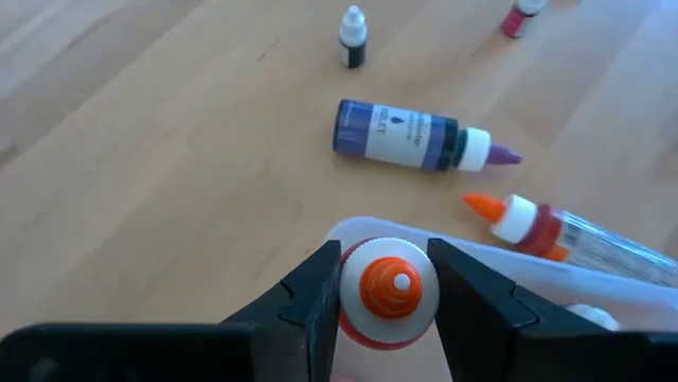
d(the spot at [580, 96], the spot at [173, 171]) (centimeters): 30.2
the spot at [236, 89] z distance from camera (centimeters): 25.7
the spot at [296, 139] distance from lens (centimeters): 24.6
